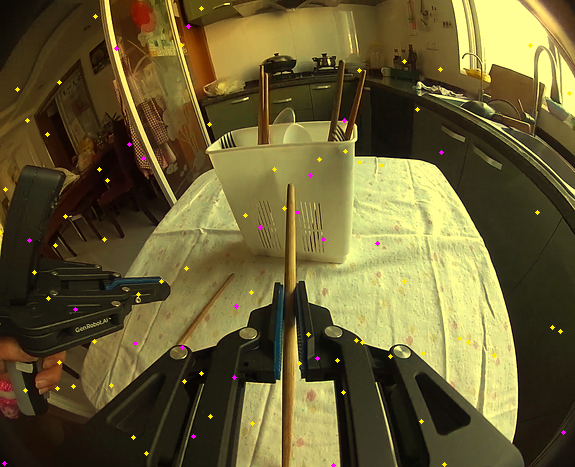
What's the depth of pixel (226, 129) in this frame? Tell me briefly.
Somewhere near 1.690 m.
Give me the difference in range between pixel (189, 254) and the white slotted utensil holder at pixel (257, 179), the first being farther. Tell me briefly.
Around 0.125 m deeper.
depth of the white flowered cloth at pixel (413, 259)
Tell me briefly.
0.251 m or so.
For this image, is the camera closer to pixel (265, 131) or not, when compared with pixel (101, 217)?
yes
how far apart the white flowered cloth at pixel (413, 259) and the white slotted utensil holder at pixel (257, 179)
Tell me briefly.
The distance is about 0.214 m.
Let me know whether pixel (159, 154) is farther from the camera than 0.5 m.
yes
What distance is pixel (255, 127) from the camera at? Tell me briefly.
Roughly 0.228 m.
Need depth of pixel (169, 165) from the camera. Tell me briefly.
1.153 m, roughly.
